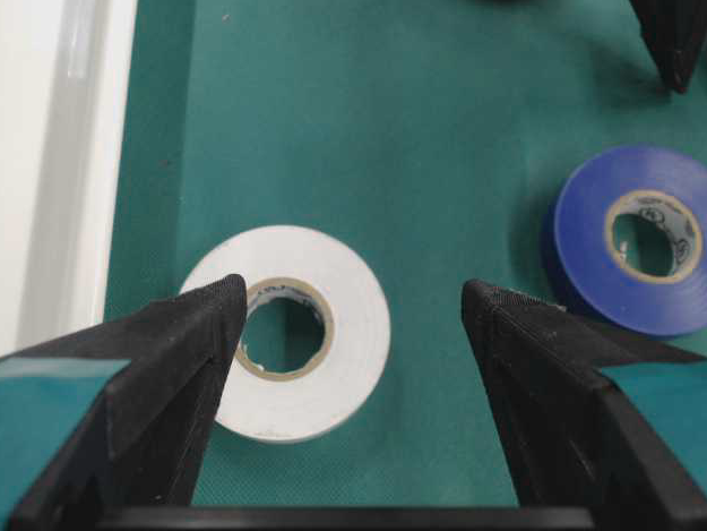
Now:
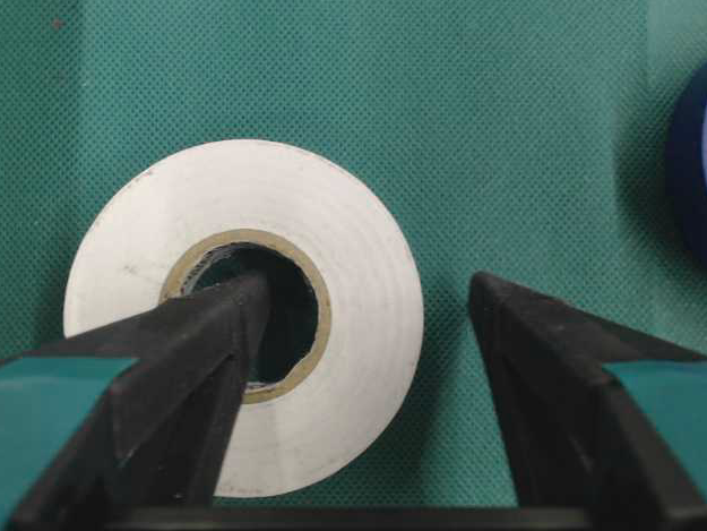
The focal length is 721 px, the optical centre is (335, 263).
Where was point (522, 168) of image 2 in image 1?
[452, 249]
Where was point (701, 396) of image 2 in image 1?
on the gripper
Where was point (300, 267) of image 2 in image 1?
[314, 301]
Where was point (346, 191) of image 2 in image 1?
[343, 255]
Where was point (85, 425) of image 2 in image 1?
on the gripper
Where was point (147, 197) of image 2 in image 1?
[225, 257]
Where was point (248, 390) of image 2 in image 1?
[283, 372]
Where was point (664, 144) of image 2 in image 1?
[540, 235]
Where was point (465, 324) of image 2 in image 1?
[419, 345]
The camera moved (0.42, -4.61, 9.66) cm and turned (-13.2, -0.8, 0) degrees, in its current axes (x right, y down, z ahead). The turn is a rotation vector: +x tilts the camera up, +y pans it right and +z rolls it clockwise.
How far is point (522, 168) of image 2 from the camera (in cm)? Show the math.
In image 1: (452, 249)
Lens distortion: small
With the camera's turn undone = (452, 249) rotated by (13.2, 0.8, 0) degrees = (466, 79)
Disparity in y = 79 − 168 = -89 px
Pixels from centre = 79 − 263 = -184 px
Depth = (focal length × move down − pixels from centre × move ahead) ÷ disparity = (721 × (-4.61) − (-184) × 9.66) ÷ (-89) = (-3323.81 − (-1777.44)) ÷ (-89) = -1546.37 ÷ (-89) = 17.4 cm
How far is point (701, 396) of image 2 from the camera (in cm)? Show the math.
In image 1: it moves with the camera, so can't triangulate
Estimated depth ≈ 9.0 cm
